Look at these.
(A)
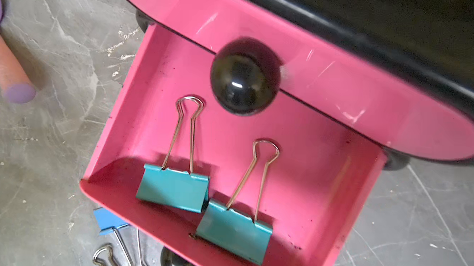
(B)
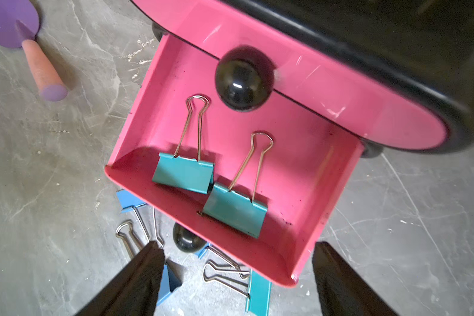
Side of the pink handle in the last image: left.
